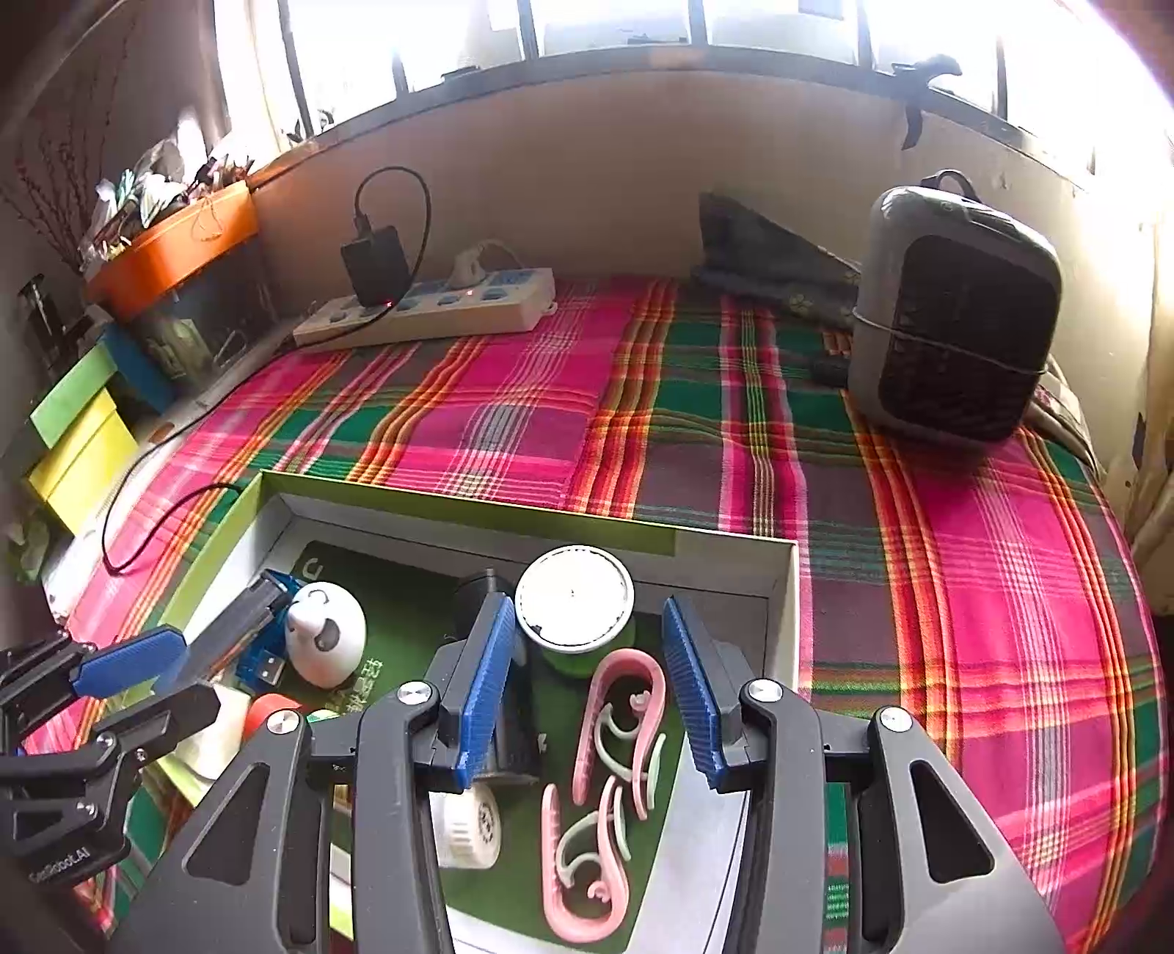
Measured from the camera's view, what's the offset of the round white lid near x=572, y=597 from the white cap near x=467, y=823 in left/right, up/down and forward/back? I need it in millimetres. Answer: Right: 27 millimeters, up: 55 millimeters, forward: 36 millimeters.
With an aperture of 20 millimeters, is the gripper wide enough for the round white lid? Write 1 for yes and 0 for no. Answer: 0
